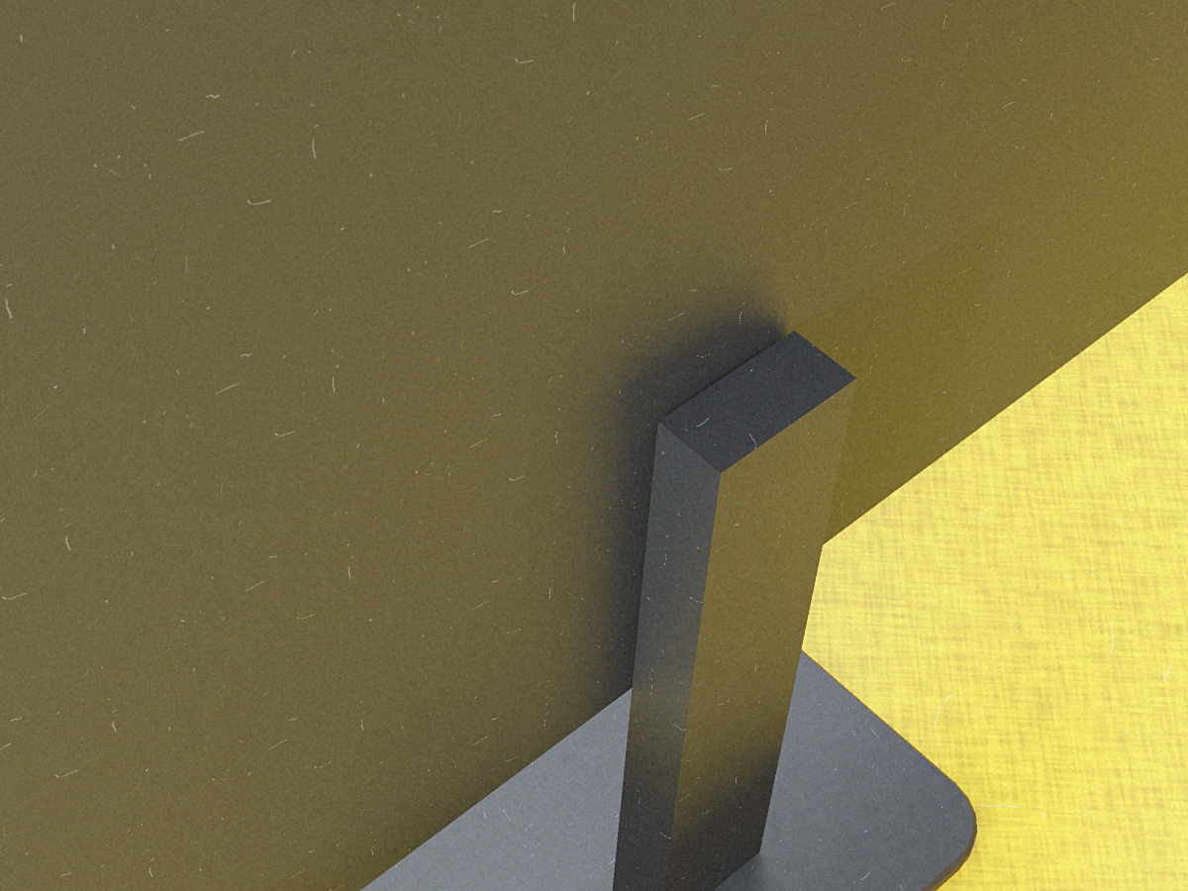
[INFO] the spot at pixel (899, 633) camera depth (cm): 87
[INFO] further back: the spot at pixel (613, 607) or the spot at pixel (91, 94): spot at pixel (613, 607)
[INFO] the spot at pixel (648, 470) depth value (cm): 58
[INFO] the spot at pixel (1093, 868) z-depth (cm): 80
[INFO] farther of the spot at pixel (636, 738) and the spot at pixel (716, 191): spot at pixel (636, 738)
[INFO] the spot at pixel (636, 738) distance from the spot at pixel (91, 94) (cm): 38
